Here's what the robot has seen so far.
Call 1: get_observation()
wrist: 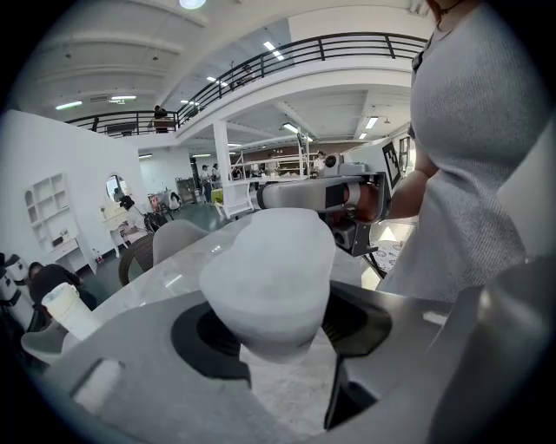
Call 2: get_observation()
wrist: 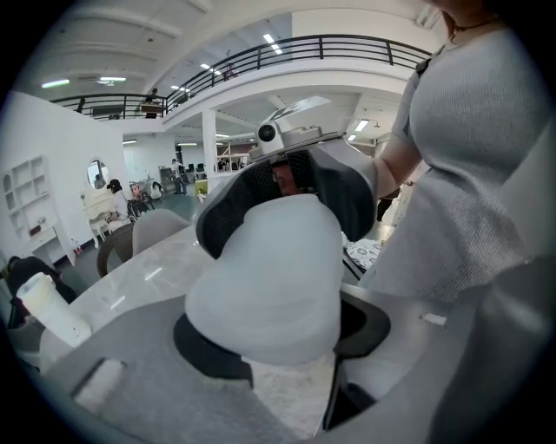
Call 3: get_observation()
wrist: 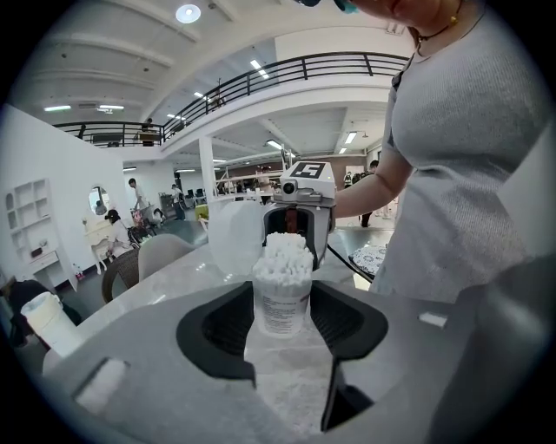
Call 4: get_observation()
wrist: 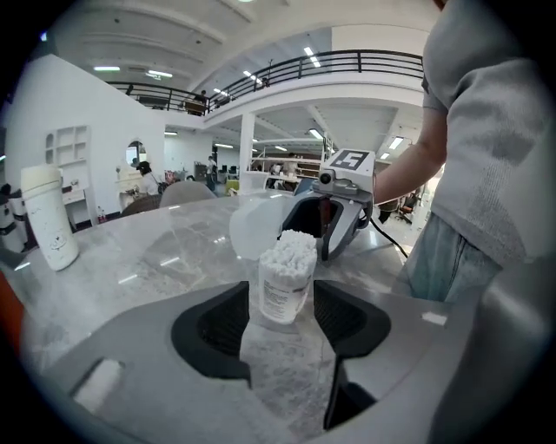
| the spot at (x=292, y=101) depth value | 2.24 m |
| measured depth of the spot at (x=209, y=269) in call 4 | 0.18 m |
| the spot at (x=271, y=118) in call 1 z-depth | 3.71 m |
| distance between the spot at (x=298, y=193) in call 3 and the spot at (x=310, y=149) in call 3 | 6.17 m |
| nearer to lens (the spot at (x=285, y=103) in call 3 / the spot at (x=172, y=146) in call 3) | the spot at (x=285, y=103) in call 3 |
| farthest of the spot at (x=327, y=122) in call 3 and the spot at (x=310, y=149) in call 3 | the spot at (x=310, y=149) in call 3 |
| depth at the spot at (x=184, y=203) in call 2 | 3.61 m |
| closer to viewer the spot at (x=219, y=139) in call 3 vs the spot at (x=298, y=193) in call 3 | the spot at (x=298, y=193) in call 3 |
